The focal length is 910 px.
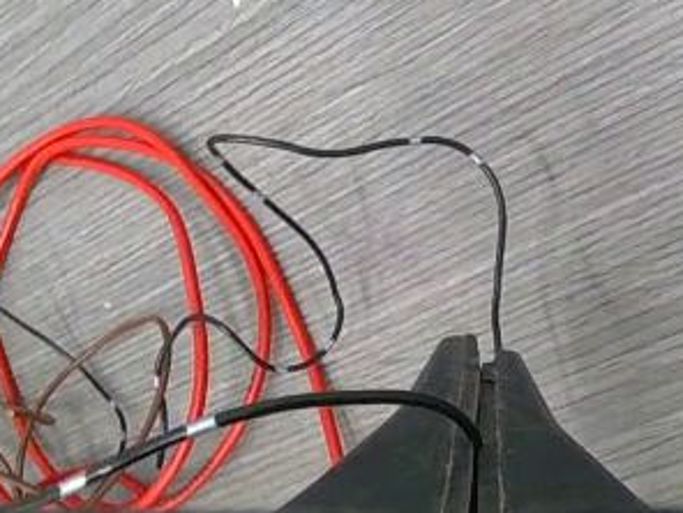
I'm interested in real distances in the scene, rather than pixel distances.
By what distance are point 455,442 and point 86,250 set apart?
0.187 metres

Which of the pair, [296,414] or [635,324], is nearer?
[635,324]

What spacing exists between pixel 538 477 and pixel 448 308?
12.3 cm

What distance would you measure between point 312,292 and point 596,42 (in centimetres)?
9.2

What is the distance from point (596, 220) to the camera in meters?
0.192

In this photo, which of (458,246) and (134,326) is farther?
(134,326)

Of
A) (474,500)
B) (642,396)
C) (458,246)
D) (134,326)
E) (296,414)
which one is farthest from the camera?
(134,326)

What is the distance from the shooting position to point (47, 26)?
0.272m

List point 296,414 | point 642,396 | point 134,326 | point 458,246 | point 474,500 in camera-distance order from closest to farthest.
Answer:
point 474,500 < point 642,396 < point 458,246 < point 296,414 < point 134,326

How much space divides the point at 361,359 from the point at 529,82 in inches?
3.06

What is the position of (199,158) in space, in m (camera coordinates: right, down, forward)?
(-0.036, -0.026, 0.246)

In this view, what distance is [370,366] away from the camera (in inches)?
8.74

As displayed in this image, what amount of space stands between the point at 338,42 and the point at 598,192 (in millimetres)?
75

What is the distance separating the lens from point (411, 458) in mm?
95

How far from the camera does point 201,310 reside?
243 mm

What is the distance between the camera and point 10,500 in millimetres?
278

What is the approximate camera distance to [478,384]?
0.123 m

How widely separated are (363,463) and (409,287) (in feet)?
0.403

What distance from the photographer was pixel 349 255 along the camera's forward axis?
224 millimetres

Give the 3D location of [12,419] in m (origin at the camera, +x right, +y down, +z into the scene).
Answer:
(-0.094, 0.047, 0.281)

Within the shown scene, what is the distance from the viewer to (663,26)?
0.184 meters

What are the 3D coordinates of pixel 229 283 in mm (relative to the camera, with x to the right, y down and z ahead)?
(-28, 7, 242)

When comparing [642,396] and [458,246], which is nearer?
[642,396]
